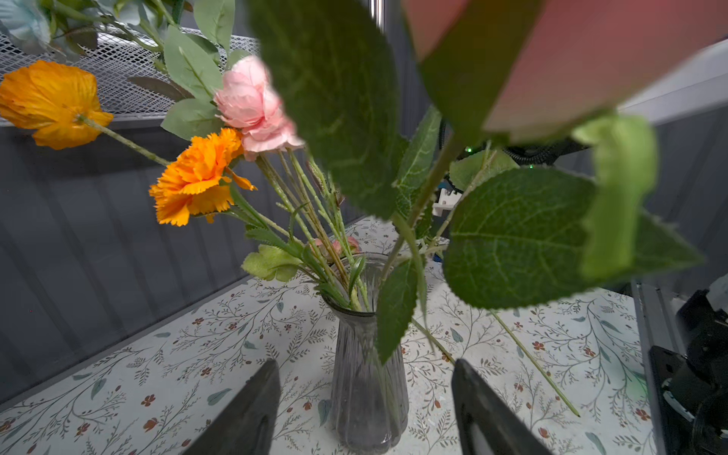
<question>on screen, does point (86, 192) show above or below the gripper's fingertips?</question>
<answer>Above.</answer>
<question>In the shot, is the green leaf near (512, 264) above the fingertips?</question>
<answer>Yes.</answer>
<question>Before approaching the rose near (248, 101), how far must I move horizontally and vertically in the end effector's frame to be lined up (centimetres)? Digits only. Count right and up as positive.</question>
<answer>[-7.7, 8.1]</answer>
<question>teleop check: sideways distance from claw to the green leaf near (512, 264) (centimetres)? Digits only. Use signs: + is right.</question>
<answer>4.4</answer>
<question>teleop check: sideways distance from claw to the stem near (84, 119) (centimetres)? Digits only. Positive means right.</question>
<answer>-21.6</answer>
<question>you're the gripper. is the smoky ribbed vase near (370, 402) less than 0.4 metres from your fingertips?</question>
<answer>Yes.</answer>
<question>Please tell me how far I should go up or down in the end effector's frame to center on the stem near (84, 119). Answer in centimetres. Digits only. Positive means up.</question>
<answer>6.9</answer>
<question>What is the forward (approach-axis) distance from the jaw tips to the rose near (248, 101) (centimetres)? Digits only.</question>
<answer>12.5</answer>
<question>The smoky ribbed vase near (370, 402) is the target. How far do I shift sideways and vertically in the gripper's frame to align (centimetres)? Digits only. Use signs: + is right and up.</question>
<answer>[0.7, -19.8]</answer>
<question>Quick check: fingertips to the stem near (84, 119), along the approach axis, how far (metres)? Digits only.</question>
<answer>0.149</answer>
